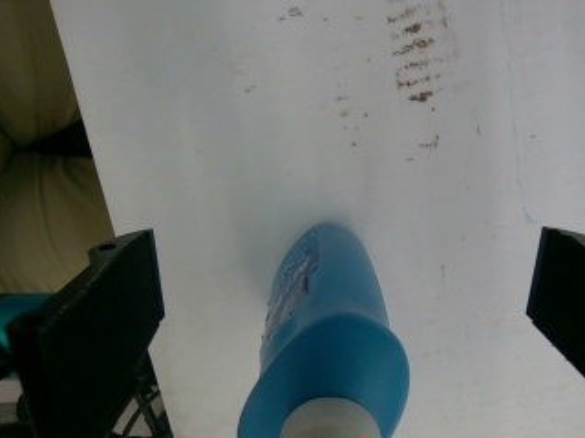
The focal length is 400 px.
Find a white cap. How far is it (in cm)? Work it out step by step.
Location: (329, 417)
Endpoints: (289, 417), (372, 417)
Apparent span = 372 - 289 = 83 px
Real span: about 2.6 cm
Depth = focal length * real span / apparent span = 400 * 2.6 / 83 = 12.5 cm
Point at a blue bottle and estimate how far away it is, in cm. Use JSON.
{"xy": [329, 391], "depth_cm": 13.0}
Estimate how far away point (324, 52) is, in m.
0.271
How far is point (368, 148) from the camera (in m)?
0.282
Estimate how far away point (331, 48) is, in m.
0.270
